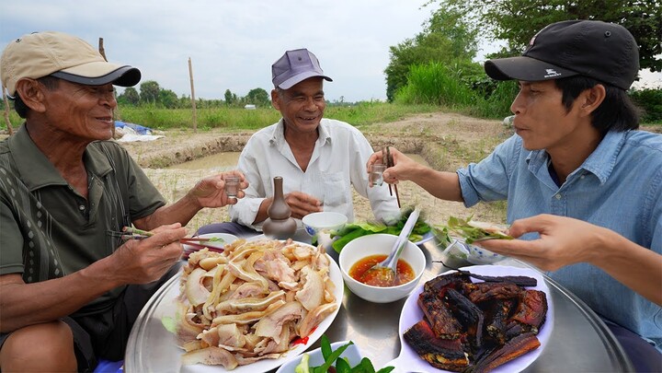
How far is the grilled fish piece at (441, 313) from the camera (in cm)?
57.8
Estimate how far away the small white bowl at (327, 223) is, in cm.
90.5
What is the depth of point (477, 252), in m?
0.77
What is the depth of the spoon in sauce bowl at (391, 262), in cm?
72.4
